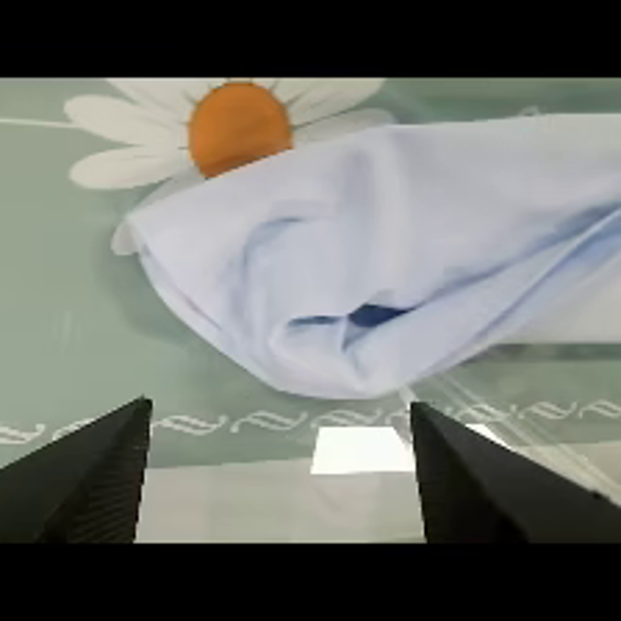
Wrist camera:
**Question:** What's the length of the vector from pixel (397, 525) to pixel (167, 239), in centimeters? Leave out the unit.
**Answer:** 18.2

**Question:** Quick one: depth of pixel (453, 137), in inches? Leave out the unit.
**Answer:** 10.5

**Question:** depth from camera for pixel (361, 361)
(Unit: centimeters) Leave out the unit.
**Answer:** 28.5

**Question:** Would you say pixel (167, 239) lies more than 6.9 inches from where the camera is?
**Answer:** Yes.

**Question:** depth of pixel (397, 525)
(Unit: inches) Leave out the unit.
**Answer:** 12.9

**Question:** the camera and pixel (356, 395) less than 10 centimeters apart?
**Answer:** No.

